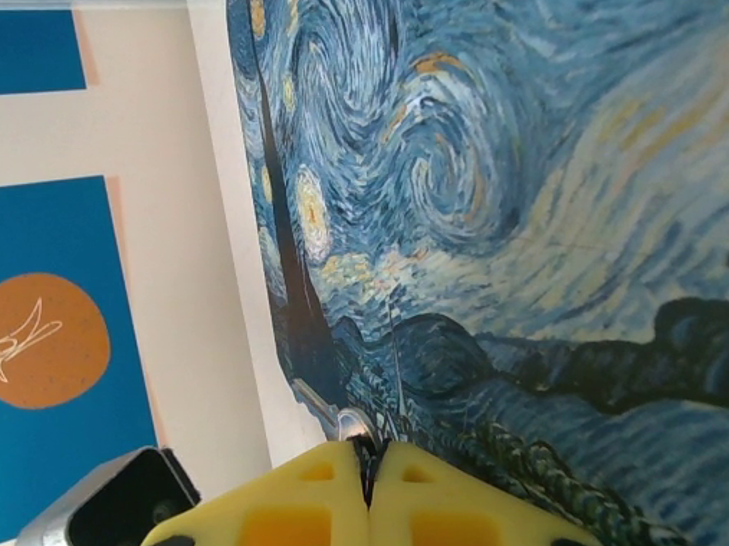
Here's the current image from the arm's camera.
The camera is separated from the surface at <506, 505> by 7.1 centimetres.
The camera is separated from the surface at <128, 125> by 71.6 centimetres.
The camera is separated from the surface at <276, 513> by 7.1 centimetres.
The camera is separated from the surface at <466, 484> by 7.6 centimetres.
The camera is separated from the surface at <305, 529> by 7.3 centimetres.
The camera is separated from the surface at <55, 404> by 68.0 centimetres.
